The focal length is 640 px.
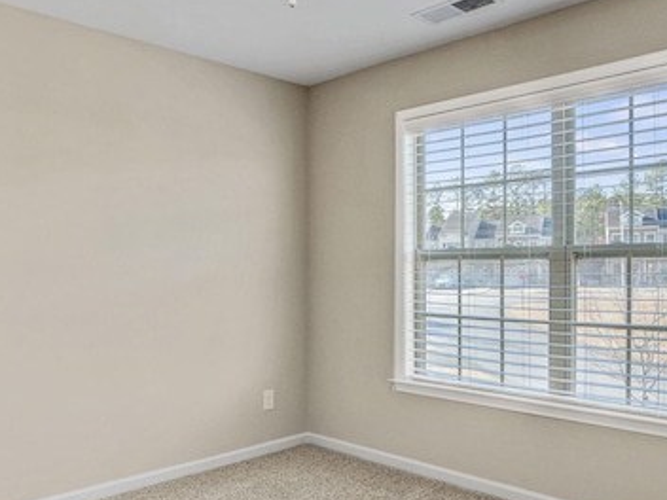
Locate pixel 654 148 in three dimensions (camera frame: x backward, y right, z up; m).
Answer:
(-2.80, 1.40, 0.44)

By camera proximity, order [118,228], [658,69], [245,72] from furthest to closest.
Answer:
[245,72], [118,228], [658,69]

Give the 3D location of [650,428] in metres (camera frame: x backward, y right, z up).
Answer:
(-2.75, 1.37, -0.78)

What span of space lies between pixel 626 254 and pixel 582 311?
1.11 feet

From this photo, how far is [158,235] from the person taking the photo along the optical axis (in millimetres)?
3531

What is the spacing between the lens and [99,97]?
3.31 m

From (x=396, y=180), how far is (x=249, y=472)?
192 centimetres

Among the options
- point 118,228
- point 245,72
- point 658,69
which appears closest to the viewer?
point 658,69

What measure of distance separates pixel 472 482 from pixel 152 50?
2.93m

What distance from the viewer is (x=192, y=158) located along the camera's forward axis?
3.71 m

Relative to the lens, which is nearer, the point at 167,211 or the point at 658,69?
the point at 658,69

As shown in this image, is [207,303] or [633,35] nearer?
[633,35]

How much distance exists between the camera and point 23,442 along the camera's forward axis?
9.88 ft

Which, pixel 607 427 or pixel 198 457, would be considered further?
pixel 198 457

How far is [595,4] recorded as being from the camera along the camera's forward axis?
2978mm

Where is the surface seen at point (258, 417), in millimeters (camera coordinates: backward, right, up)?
(-4036, -478, -1072)

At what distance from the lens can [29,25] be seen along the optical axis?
3.06 meters

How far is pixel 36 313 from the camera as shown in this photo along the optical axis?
10.0 feet

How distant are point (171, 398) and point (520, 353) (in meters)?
1.93

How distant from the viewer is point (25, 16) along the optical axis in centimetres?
305

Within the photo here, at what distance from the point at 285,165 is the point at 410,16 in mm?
1418

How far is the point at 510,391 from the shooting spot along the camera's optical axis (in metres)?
3.28

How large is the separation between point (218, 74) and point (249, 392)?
1.97 metres
